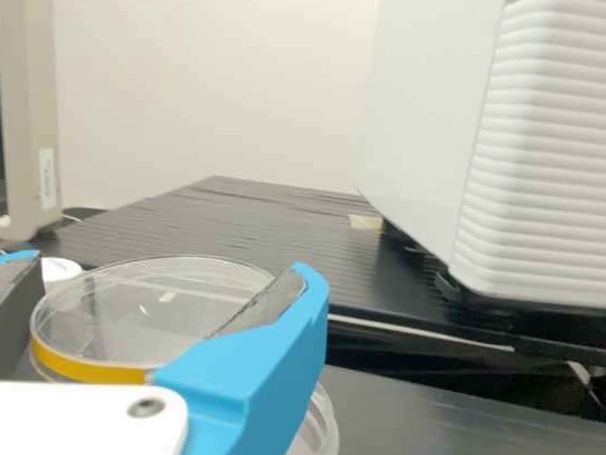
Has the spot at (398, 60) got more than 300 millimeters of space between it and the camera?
yes

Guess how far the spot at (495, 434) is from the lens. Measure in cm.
22.7 centimeters

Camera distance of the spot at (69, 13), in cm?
103.2 centimeters

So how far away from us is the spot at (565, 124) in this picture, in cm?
26.8 centimeters

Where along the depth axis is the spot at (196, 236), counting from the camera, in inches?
20.8 inches

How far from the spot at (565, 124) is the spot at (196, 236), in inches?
14.5 inches

